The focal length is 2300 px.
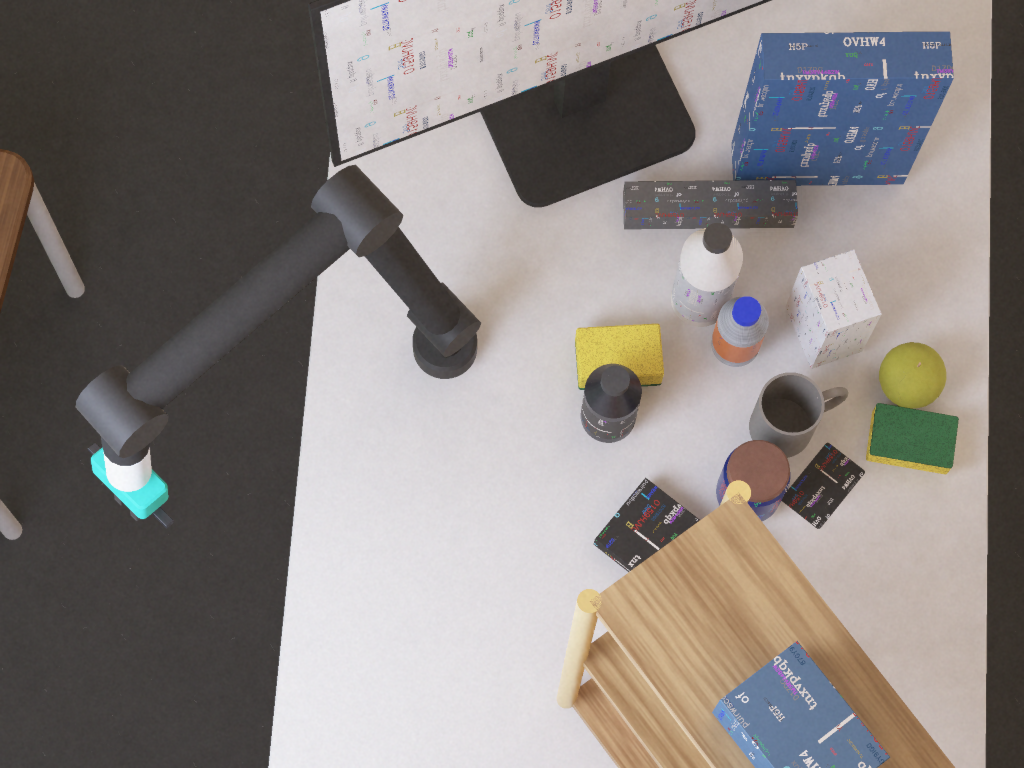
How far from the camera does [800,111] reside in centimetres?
243.2

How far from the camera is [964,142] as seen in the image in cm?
265.2

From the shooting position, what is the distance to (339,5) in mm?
2135

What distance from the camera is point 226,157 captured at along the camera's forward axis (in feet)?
11.584

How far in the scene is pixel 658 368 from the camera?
2523mm

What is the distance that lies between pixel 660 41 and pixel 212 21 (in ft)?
4.128

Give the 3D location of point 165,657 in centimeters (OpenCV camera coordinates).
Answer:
(-49.7, 39.3, 330.2)

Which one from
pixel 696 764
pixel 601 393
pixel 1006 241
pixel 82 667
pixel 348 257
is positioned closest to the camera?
pixel 696 764

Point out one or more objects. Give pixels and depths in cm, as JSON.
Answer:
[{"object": "box", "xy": [832, 309], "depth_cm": 245.1}]

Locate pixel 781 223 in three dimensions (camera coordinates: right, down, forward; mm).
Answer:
(305, -182, 2603)

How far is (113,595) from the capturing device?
3327 millimetres

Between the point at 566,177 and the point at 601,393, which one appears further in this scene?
the point at 566,177

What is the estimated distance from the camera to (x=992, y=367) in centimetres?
345.1

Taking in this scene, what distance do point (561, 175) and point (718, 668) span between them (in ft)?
2.731

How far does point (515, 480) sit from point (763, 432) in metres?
0.276

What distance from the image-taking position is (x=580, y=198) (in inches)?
103.32

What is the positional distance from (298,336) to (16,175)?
1.888 ft

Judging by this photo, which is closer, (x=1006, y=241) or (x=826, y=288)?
(x=826, y=288)
